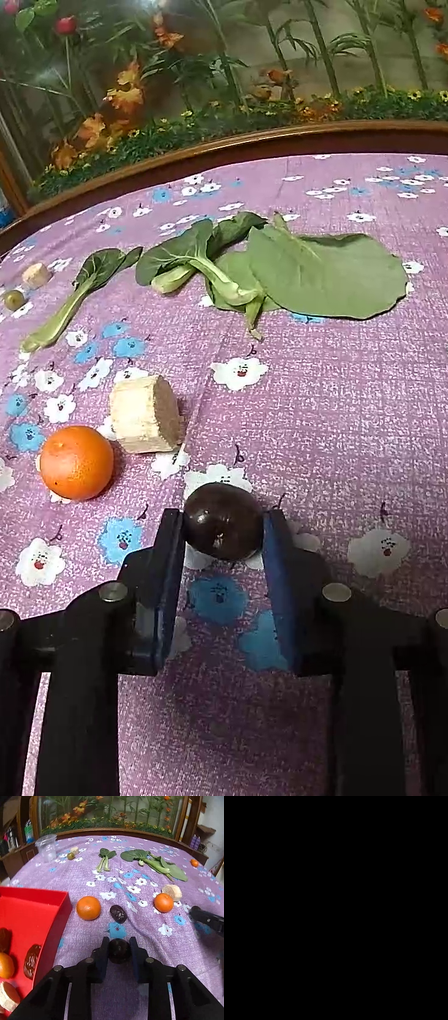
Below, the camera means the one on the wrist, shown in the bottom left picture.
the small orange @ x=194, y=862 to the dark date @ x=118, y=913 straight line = 48.3 cm
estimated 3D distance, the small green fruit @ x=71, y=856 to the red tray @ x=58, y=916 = 23.4 cm
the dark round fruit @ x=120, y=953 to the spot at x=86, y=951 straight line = 4.4 cm
